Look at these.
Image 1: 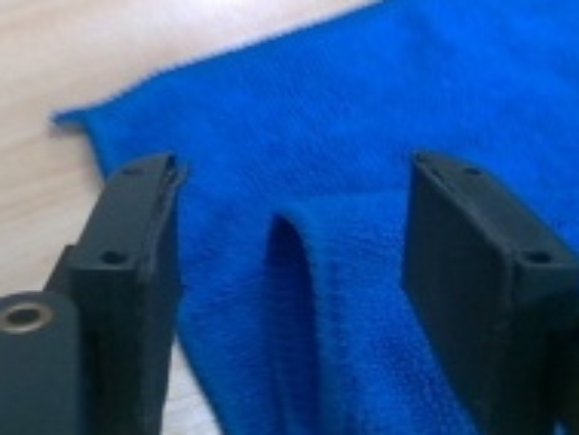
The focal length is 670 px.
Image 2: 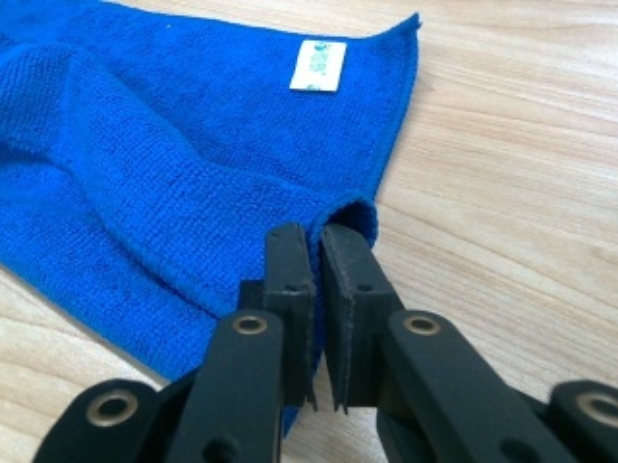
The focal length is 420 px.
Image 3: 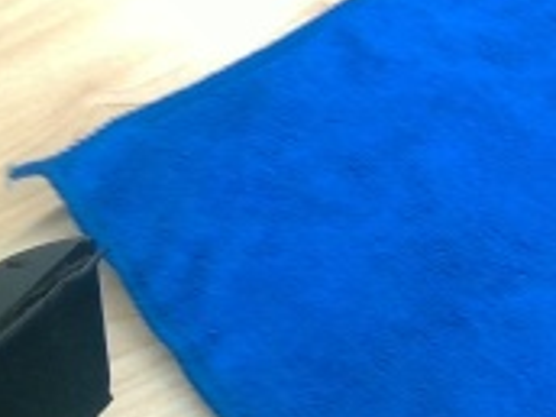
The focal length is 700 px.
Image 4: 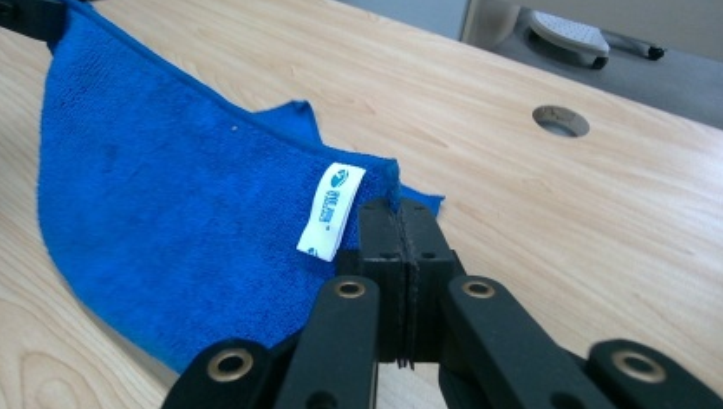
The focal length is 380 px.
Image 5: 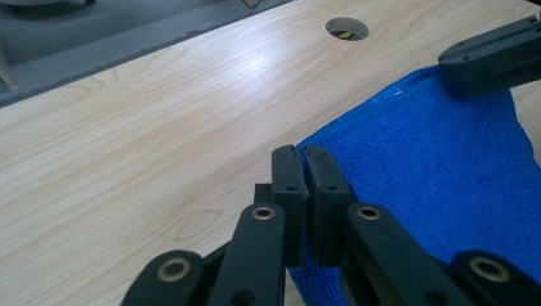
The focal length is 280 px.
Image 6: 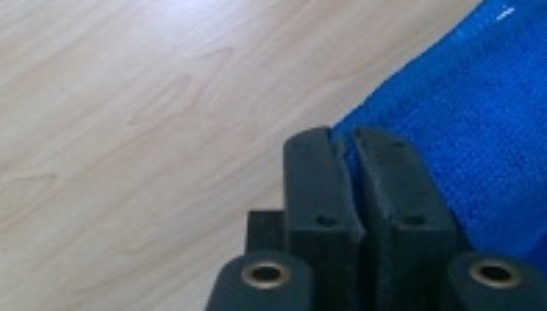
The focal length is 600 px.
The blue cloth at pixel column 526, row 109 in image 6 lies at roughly 5 inches from the camera.
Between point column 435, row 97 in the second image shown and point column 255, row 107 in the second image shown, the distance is 3 inches.
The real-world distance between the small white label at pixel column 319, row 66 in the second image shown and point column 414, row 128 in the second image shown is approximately 2 inches.
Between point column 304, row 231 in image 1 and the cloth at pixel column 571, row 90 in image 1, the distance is 4 inches.
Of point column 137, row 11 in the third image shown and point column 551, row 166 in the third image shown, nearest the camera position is point column 551, row 166 in the third image shown.
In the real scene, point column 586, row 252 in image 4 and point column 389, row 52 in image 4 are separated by 11 inches, point to point.
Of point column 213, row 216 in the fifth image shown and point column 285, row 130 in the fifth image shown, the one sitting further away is point column 285, row 130 in the fifth image shown.
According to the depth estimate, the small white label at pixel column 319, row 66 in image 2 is 7 inches from the camera.
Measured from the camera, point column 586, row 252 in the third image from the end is 9 inches away.
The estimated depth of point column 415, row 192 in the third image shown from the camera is 8 inches.
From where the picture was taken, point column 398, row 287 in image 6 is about 3 inches away.
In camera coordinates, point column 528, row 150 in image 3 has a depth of 8 inches.
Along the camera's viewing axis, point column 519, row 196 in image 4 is 11 inches out.
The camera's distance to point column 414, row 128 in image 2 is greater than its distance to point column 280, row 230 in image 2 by 3 inches.
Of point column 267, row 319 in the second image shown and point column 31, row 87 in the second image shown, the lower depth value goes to point column 267, row 319 in the second image shown.
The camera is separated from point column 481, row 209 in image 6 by 5 inches.
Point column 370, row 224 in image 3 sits 8 inches from the camera.
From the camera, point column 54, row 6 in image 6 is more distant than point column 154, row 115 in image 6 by 2 inches.
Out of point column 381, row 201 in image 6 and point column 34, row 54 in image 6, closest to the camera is point column 381, row 201 in image 6.
